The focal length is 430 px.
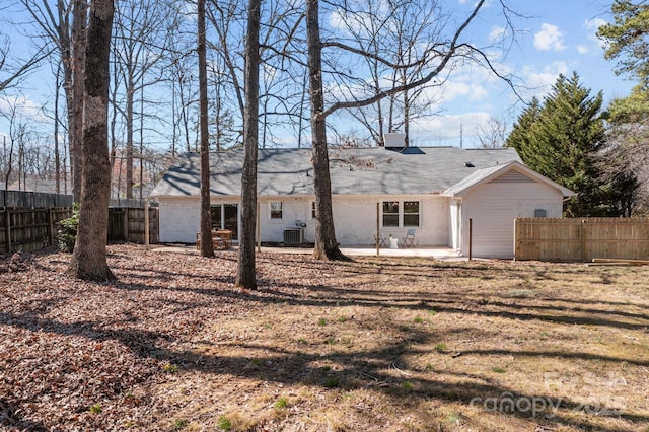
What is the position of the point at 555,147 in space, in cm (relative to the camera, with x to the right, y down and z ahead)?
(1237, -367, 2330)

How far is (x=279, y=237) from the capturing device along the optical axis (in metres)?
19.8

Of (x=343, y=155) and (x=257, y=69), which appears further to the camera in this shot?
(x=343, y=155)

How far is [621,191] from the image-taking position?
71.4 ft

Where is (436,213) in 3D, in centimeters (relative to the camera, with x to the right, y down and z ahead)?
(499, -11, 1933)

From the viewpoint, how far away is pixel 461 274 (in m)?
11.9

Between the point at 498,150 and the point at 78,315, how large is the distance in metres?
22.1

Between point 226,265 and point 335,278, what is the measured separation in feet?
10.9

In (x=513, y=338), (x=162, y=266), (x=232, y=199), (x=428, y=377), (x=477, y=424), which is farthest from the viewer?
(x=232, y=199)

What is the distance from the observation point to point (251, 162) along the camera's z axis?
860 cm

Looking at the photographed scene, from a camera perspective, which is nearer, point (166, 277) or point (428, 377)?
point (428, 377)

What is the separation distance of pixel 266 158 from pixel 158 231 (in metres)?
6.81

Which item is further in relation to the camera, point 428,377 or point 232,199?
point 232,199

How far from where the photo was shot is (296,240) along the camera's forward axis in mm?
18969

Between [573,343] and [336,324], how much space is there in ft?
10.7

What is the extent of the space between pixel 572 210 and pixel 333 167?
1257 centimetres

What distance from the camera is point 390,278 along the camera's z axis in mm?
11219

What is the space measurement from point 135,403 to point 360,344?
282cm

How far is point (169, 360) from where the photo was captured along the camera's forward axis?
507cm

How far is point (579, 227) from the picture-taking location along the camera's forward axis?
50.3 feet

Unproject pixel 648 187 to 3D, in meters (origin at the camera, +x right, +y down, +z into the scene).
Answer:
(17.18, -1.53, 23.03)

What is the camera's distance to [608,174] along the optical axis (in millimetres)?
20453

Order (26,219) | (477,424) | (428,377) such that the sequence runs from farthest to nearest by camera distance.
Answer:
(26,219) → (428,377) → (477,424)
